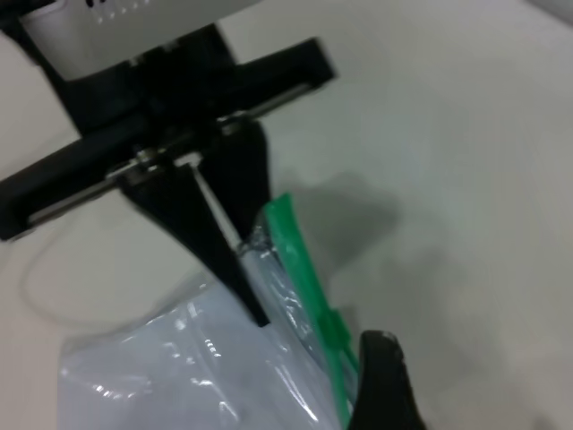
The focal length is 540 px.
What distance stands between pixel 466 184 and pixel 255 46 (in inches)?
7.49

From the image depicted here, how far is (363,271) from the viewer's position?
29.8 centimetres

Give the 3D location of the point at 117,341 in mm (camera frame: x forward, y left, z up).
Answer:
(313, 94, -70)

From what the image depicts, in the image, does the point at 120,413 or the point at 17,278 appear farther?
the point at 17,278

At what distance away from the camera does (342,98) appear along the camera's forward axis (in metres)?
0.36

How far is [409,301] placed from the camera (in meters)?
0.28

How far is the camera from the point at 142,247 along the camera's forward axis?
34.0cm

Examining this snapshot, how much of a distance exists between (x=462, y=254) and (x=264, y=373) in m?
0.12

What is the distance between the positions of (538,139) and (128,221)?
252mm

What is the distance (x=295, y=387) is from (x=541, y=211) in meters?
0.16

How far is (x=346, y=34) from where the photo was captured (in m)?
0.39

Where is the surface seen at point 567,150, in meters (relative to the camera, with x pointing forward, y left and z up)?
(0.305, -0.158, 0.038)

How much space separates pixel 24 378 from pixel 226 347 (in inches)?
4.81

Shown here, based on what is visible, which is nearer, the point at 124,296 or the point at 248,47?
the point at 124,296

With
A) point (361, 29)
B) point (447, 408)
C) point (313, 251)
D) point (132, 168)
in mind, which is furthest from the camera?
point (361, 29)

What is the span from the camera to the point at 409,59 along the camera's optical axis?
0.36 m

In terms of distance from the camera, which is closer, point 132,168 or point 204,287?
point 132,168

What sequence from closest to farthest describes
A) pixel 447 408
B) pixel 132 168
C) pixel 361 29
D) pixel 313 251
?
pixel 132 168 → pixel 447 408 → pixel 313 251 → pixel 361 29

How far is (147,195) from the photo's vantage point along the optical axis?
171 millimetres

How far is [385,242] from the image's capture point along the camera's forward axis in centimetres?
30.3

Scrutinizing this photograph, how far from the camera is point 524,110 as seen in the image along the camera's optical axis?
324mm

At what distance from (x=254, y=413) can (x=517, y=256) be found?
156mm

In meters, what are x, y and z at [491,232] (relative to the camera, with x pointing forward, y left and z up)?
(0.291, -0.112, -0.007)
